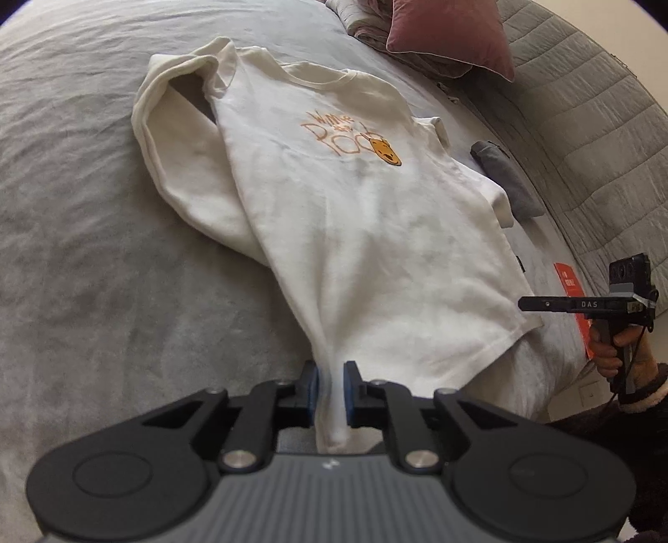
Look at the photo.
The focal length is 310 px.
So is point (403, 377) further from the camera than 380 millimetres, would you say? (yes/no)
No

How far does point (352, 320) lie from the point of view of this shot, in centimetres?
About 18.7 centimetres from the camera.

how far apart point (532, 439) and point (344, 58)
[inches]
About 28.6 inches apart.

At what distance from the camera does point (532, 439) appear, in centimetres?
Depth: 5.9 centimetres.

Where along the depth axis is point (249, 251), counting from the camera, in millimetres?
Roughly 185 millimetres.

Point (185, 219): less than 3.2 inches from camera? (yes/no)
No

